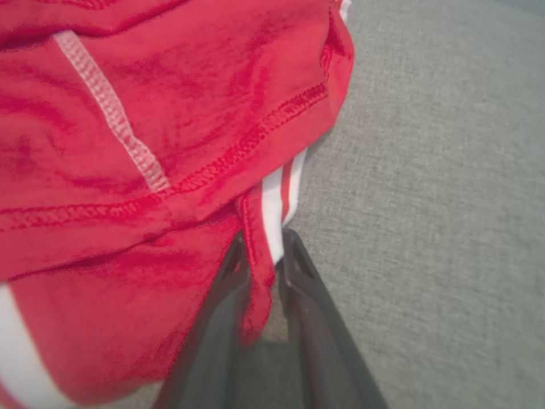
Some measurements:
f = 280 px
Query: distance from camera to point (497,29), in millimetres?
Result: 161 mm
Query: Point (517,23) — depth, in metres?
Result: 0.168 m
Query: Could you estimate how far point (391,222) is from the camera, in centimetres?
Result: 9.4 cm
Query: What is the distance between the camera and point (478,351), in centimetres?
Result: 7.7 cm
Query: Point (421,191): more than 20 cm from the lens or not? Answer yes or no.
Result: no
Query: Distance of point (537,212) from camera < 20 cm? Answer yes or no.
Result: yes
